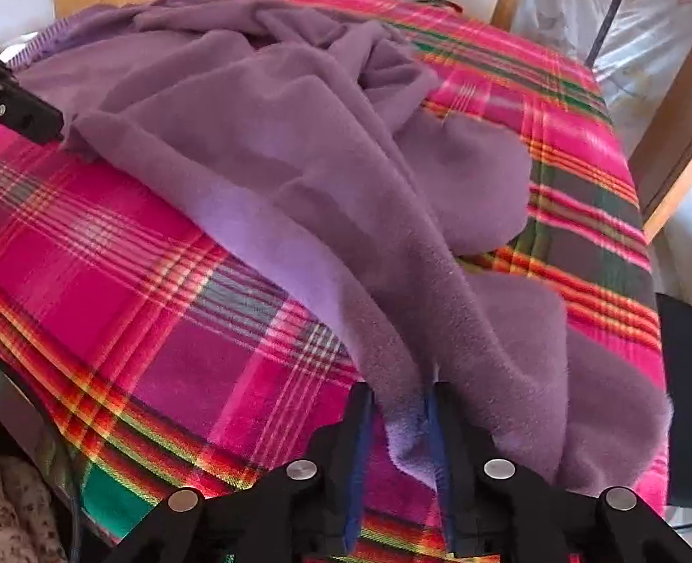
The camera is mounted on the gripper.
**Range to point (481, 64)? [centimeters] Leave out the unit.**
38.1

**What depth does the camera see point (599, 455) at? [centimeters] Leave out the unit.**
10.4

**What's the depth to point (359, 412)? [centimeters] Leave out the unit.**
10.2

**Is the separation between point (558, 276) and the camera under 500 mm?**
Yes.

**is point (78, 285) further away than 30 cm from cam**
No.

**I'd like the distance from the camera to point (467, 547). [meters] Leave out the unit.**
0.062

